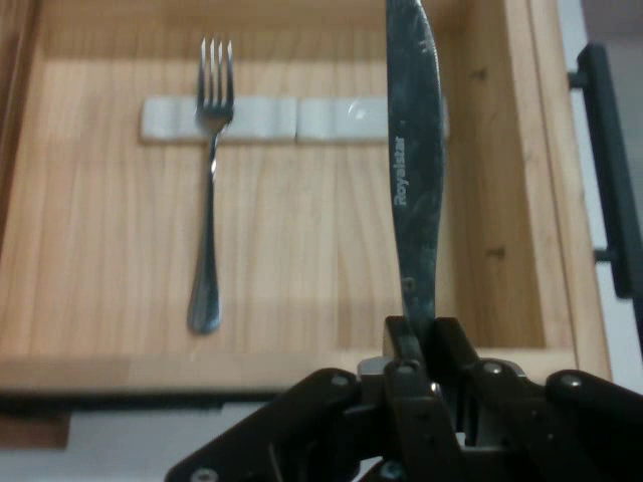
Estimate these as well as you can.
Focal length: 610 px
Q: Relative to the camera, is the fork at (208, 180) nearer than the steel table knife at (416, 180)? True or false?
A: false
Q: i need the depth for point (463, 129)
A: Approximately 0.46 m.
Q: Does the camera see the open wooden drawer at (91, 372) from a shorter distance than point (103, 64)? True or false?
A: true
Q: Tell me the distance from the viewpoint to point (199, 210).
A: 0.44 m or so.
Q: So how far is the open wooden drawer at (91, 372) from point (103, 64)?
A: About 0.27 m, straight-line.
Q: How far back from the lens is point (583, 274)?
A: That's 0.33 m.
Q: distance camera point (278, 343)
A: Depth: 0.41 m.
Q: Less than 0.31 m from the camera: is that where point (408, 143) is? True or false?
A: true
